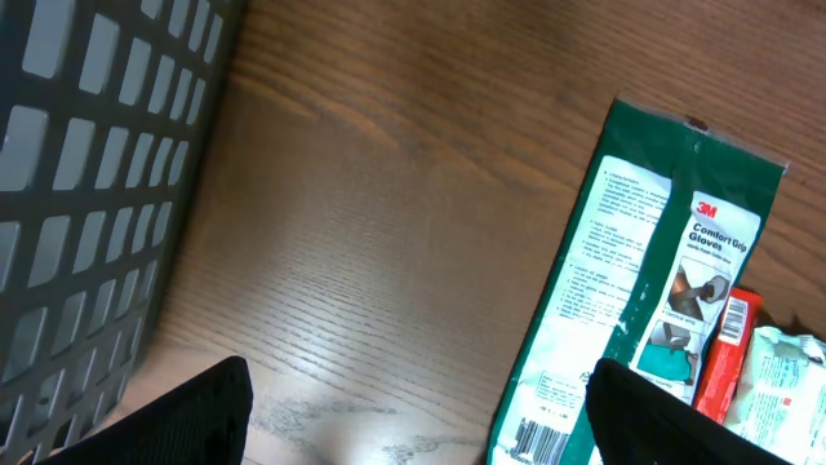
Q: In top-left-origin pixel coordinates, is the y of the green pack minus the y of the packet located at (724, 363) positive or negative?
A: negative
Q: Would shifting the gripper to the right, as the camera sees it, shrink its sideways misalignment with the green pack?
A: yes
